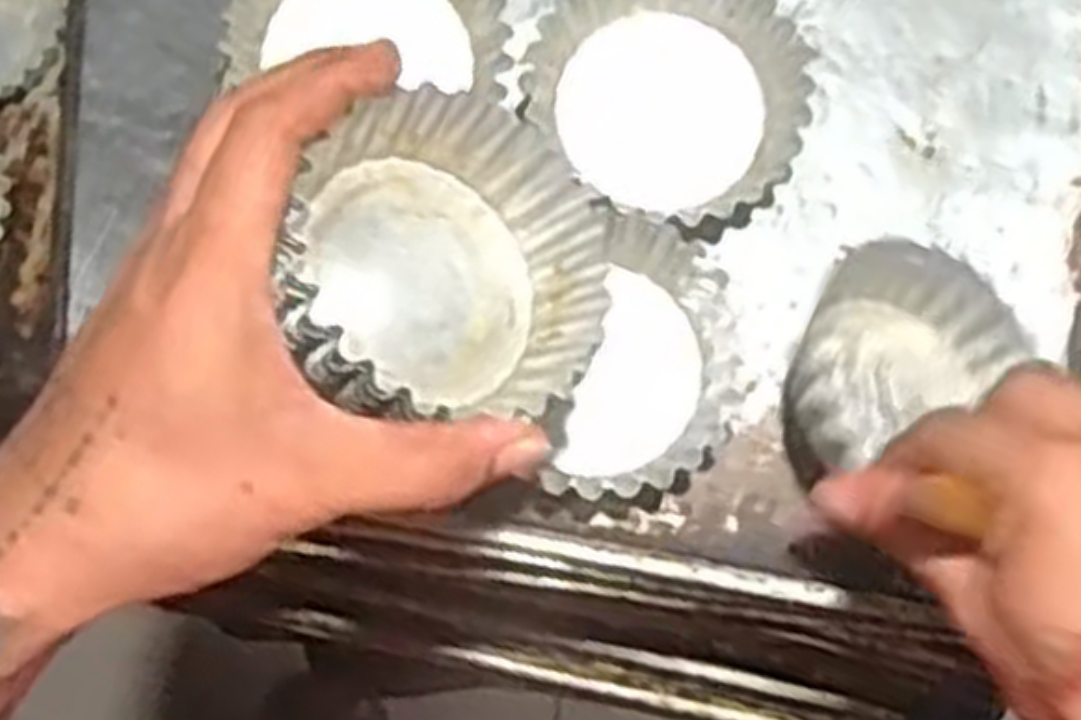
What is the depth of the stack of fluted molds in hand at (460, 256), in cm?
43.3
